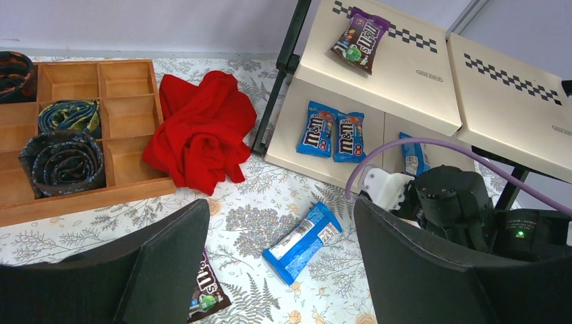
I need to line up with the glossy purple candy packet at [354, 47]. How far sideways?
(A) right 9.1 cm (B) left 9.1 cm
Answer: A
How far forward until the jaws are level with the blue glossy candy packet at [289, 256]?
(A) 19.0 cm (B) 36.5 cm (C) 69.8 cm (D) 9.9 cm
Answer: D
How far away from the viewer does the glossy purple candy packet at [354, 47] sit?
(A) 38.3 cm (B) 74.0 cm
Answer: A
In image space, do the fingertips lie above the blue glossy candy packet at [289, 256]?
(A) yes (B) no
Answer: A
